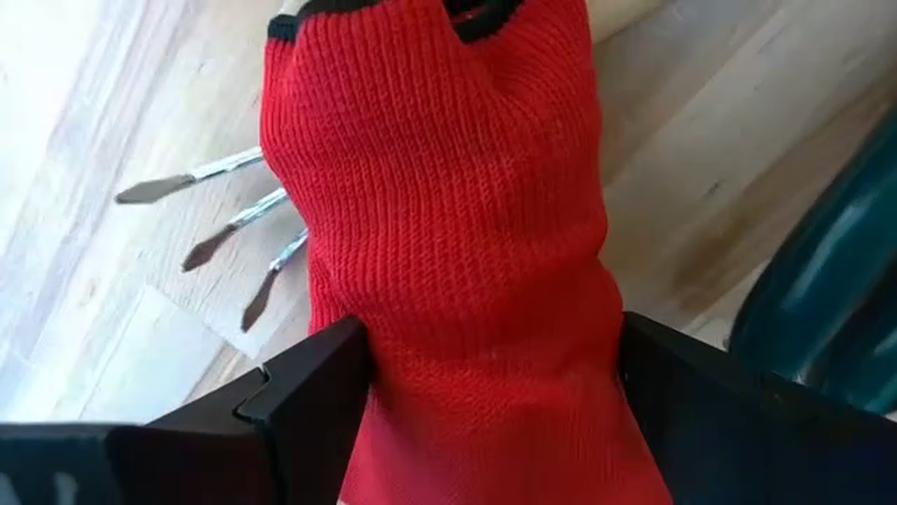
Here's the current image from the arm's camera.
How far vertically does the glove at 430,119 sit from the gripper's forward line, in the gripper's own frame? Move 0.051 m up.
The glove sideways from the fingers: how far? My estimate is 0.013 m to the left.
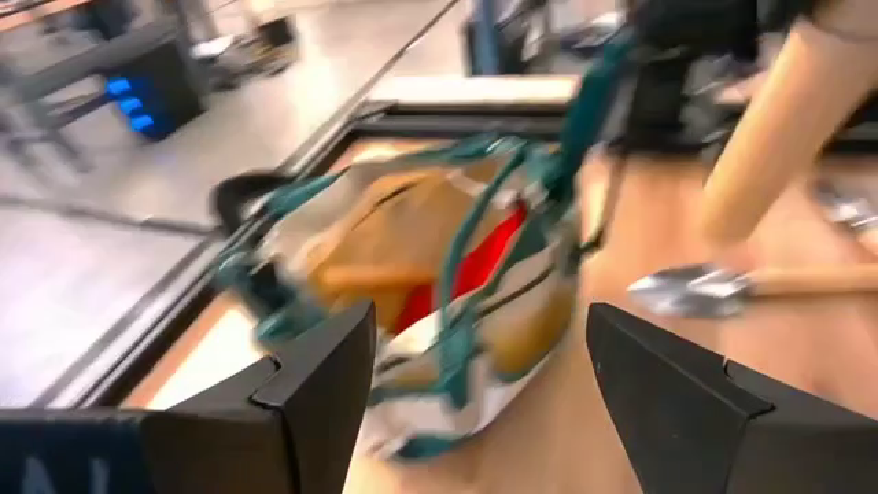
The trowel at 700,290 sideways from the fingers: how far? My estimate is 0.181 m to the right.
